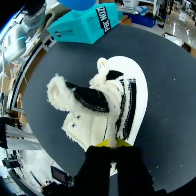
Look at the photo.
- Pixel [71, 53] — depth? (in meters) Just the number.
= 0.34
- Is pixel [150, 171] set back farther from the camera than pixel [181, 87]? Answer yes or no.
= No.
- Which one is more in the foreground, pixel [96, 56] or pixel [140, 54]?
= pixel [140, 54]
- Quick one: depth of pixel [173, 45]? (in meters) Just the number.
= 0.21
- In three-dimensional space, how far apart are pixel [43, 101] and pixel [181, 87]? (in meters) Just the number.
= 0.52
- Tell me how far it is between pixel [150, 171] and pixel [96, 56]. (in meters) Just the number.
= 0.40
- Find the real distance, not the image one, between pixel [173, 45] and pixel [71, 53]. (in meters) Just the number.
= 0.45
